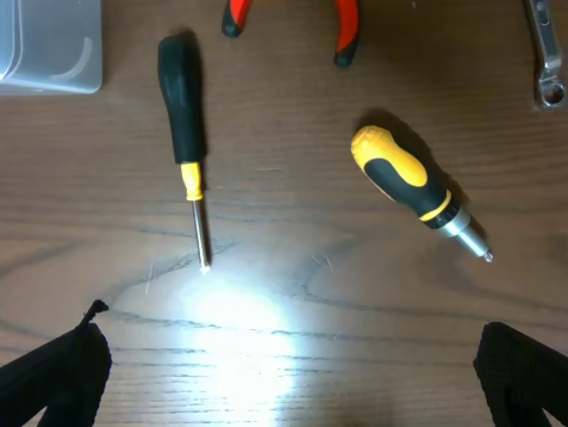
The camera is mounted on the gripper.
[request] Depth reading at the stubby yellow-and-black screwdriver seen at <394, 171>, in meters? A rough figure will do. Digits only.
[reply] 0.22
[request] What gripper opening do I need for the stubby yellow-and-black screwdriver seen at <394, 171>, in meters? A rough figure will do. Digits only.
[reply] 0.02
[request] Please give distance of the stubby yellow-and-black screwdriver seen at <394, 171> from the wrench seen at <550, 88>. In meters, please. A rough figure will do. Digits only.
[reply] 0.11
[request] what is distance of the wrench to the camera
In meters, please. A rough figure will do. Digits only.
[reply] 0.23
[request] What's the span of the stubby yellow-and-black screwdriver seen at <394, 171> along its longest direction, in meters? A rough figure will do. Digits only.
[reply] 0.11
